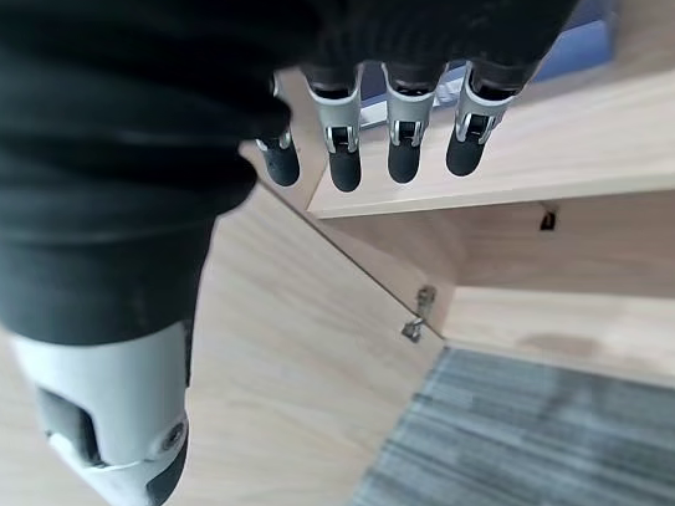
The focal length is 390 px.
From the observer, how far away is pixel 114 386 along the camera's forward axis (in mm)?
62

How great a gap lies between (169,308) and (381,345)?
581mm

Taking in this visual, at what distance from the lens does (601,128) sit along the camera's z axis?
29.7 centimetres

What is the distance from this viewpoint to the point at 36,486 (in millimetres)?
362

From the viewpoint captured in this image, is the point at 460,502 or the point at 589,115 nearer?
the point at 589,115

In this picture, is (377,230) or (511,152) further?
(377,230)

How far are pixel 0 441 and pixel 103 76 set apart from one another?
1.455 feet

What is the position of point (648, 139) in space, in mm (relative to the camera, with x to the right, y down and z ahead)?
(212, -77, 271)

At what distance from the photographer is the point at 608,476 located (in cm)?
51.2

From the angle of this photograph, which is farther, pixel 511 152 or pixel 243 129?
pixel 511 152

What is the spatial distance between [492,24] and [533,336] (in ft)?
2.051

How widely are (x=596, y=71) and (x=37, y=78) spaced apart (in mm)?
393

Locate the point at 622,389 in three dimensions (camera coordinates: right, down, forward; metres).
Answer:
(0.405, 0.195, 0.551)

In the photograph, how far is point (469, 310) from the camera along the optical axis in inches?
27.05

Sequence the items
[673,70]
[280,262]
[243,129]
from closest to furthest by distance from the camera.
1. [243,129]
2. [673,70]
3. [280,262]

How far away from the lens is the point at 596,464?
527 mm

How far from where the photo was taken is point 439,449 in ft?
2.166

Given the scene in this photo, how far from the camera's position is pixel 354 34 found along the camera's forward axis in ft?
0.224

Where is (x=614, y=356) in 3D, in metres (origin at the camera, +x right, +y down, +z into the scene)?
(0.376, 0.140, 0.527)

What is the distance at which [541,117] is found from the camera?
1.106 feet

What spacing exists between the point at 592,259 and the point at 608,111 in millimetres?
374

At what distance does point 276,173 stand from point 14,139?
12.6cm

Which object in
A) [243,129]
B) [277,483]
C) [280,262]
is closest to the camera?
[243,129]
